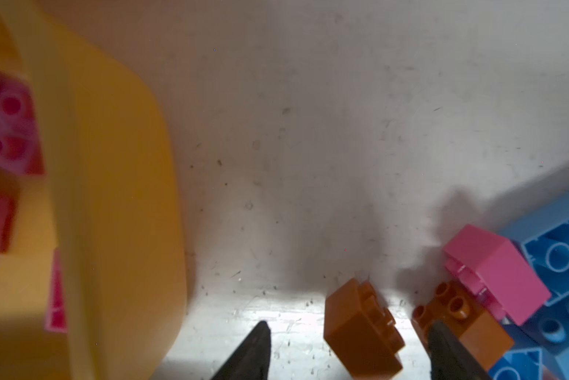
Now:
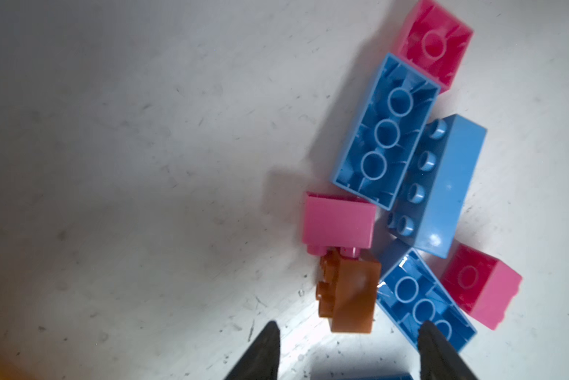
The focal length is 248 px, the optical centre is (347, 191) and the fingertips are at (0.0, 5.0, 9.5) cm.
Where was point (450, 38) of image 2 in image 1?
out of view
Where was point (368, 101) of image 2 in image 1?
out of view
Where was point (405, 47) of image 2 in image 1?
out of view
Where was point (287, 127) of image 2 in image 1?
[493, 163]
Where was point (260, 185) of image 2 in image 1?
[440, 191]
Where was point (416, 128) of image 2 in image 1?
out of view
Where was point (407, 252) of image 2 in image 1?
[528, 350]
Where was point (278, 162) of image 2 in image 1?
[467, 185]
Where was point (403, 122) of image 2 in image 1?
out of view
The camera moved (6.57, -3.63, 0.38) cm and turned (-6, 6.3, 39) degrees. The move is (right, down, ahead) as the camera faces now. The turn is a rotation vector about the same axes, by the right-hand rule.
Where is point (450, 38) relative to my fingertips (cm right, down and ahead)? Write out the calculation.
Match in image 1: out of view, so can't triangulate
Depth ≈ 12.9 cm
Right of the camera ≈ 5.4 cm
Down from the camera ≈ -7.5 cm
Offset = (right, down, depth) − fingertips = (5.4, -7.5, 12.9) − (0.0, 5.0, 9.5) = (5.4, -12.5, 3.4) cm
Would the fingertips close on that exact spot? no
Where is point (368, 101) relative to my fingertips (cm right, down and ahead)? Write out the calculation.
Match in image 1: out of view, so can't triangulate
Depth ≈ 11.5 cm
Right of the camera ≈ 1.0 cm
Down from the camera ≈ -3.9 cm
Offset = (right, down, depth) − fingertips = (1.0, -3.9, 11.5) − (0.0, 5.0, 9.5) = (1.0, -8.9, 2.0) cm
Would the fingertips close on that exact spot? no
